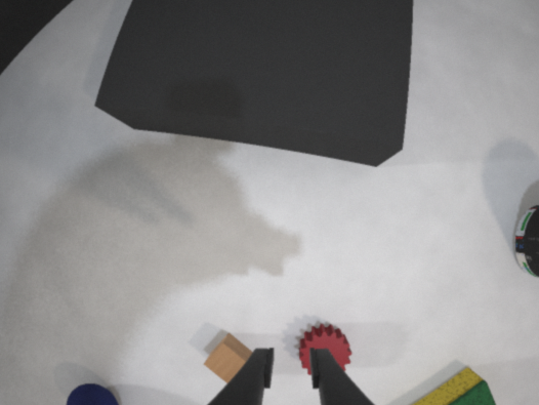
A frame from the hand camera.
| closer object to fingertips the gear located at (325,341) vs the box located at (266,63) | the gear |
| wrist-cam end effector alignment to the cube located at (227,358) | left: 52 mm, down: 51 mm |
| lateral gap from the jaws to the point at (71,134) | left: 226 mm |
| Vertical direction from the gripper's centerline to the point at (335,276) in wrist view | up |
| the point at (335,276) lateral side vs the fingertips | right |
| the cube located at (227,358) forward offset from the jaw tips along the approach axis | 101 mm |
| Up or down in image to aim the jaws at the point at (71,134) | up |
